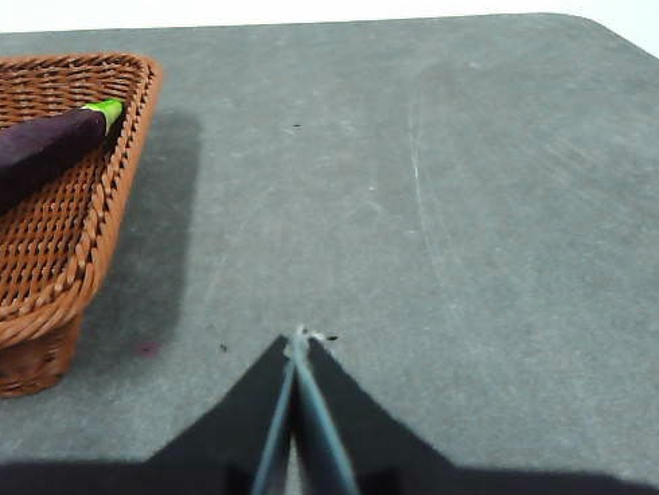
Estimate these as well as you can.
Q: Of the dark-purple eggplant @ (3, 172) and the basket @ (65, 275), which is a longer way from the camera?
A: dark-purple eggplant
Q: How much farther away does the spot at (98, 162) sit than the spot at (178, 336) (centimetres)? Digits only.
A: 11.0
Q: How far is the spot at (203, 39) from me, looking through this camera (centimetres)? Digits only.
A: 65.1
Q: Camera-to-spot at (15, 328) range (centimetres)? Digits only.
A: 21.1
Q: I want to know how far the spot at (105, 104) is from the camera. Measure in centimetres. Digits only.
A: 41.8
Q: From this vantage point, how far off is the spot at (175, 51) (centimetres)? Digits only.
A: 62.2
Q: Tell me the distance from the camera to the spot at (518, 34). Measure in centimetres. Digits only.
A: 67.6
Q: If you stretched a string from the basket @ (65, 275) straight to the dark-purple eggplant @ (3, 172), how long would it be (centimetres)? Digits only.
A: 13.6
